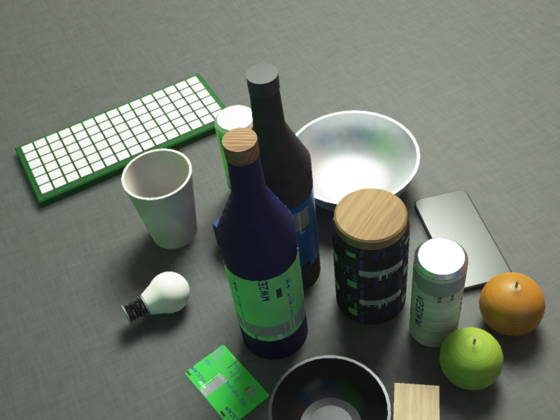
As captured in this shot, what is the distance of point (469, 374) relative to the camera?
734 mm

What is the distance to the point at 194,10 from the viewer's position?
1.30 meters

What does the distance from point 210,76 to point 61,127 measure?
0.24m

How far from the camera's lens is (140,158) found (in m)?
0.90

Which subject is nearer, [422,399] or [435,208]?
[422,399]

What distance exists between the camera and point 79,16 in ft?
4.33

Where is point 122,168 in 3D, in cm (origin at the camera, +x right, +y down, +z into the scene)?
(-22.1, -5.9, 103.1)

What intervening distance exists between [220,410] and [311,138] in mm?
391

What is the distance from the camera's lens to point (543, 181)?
95.4 centimetres

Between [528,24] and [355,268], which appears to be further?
[528,24]

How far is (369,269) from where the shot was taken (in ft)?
2.46

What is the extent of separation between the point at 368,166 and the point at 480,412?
0.37 meters

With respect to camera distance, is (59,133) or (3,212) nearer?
(3,212)

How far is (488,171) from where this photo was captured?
3.198 feet

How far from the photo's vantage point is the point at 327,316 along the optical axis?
2.787 ft

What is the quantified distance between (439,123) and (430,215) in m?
0.18

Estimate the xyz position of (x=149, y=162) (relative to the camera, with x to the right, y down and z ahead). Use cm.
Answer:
(-16.2, -5.9, 91.2)

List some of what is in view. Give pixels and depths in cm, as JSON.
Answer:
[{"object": "bowl", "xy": [358, 155], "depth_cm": 100.7}, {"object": "bottle", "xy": [260, 255], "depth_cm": 67.8}]
